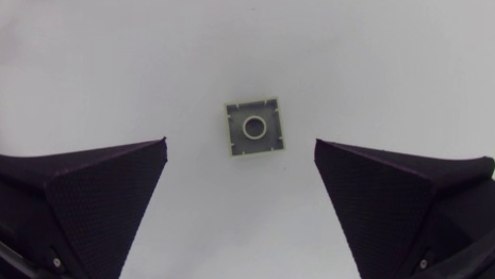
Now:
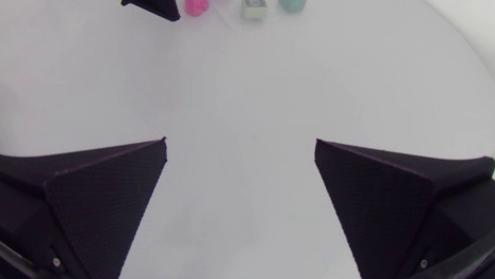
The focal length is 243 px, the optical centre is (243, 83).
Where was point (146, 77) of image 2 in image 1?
[130, 48]
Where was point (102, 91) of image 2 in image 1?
[75, 68]
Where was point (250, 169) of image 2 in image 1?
[268, 217]
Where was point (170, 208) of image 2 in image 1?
[152, 247]
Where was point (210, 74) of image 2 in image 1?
[227, 46]
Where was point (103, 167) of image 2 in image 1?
on the gripper
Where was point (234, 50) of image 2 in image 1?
[273, 5]
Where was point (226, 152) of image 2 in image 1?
[235, 188]
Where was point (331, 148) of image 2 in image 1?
on the gripper
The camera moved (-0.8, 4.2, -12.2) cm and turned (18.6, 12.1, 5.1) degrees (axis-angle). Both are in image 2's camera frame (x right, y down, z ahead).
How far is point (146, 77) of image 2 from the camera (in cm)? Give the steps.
In image 1: (130, 48)
Lens distortion: too large to triangulate
Depth by eye ≈ 27.1 cm
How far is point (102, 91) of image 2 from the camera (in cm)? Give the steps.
In image 1: (75, 68)
Lens distortion: too large to triangulate
Depth by eye ≈ 25.2 cm
